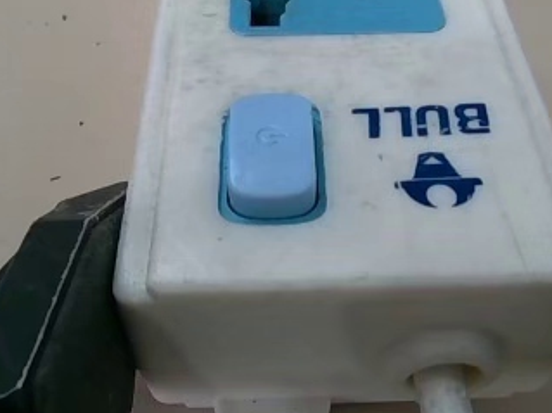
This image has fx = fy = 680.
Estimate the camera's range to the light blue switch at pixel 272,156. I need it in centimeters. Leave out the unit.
7.8
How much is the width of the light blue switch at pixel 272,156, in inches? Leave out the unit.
0.4
